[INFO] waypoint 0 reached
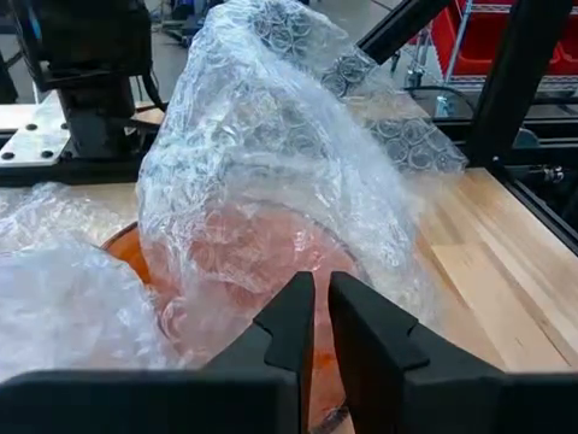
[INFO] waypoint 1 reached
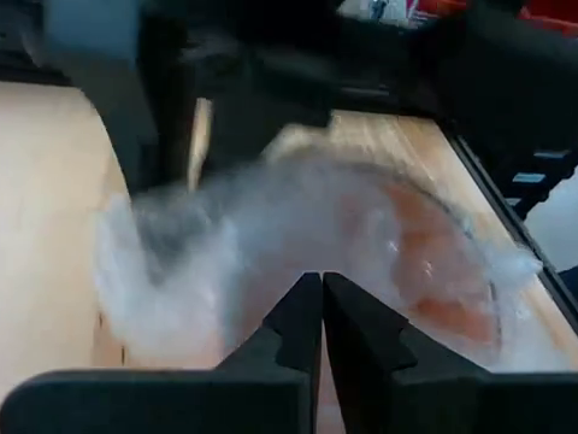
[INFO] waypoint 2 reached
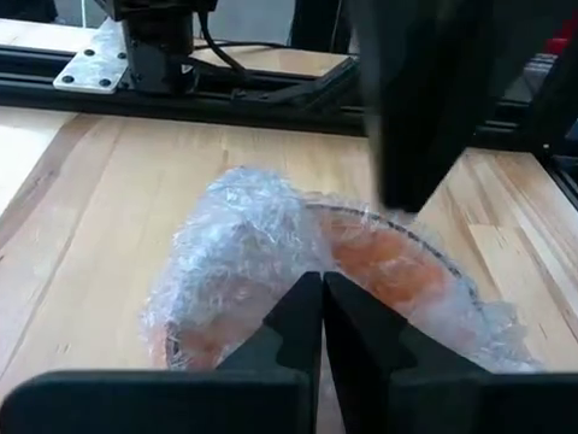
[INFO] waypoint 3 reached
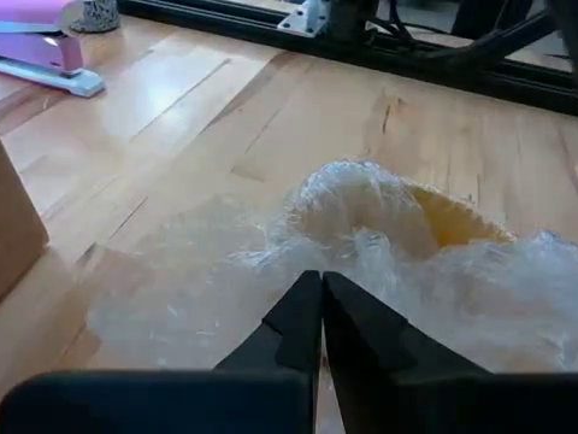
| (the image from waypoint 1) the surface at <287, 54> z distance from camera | 10.5 cm |
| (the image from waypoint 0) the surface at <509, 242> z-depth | 29.6 cm |
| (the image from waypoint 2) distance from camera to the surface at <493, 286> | 25.6 cm |
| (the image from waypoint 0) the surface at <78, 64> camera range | 28.0 cm |
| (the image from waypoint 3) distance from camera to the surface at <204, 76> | 41.9 cm |
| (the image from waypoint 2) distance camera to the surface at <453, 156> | 9.6 cm |
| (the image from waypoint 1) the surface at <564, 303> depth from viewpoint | 27.4 cm |
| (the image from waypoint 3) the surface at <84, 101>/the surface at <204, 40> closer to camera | the surface at <84, 101> |
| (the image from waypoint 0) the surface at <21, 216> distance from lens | 29.3 cm |
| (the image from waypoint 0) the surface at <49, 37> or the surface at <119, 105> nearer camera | the surface at <49, 37> |
